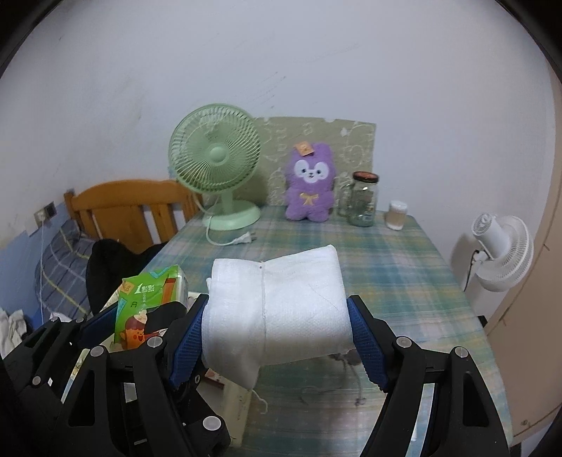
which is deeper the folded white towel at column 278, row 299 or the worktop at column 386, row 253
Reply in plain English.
Comparing how far the folded white towel at column 278, row 299 and the worktop at column 386, row 253 are from the camera, the farther is the worktop.
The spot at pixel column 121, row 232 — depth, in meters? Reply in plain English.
The depth of the spot at pixel column 121, row 232 is 0.819 m.
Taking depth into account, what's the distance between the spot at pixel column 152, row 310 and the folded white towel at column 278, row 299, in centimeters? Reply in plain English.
Measured point to point, the spot at pixel column 152, row 310 and the folded white towel at column 278, row 299 are 7.9 cm apart.
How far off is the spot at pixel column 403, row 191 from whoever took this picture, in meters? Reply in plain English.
Relative to the camera, the spot at pixel column 403, row 191 sits at a depth of 0.600 m.
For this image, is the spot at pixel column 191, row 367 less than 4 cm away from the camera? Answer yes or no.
no
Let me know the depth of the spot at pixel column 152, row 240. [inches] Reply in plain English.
Relative to the camera, the spot at pixel column 152, row 240 sits at a depth of 33.1 in.
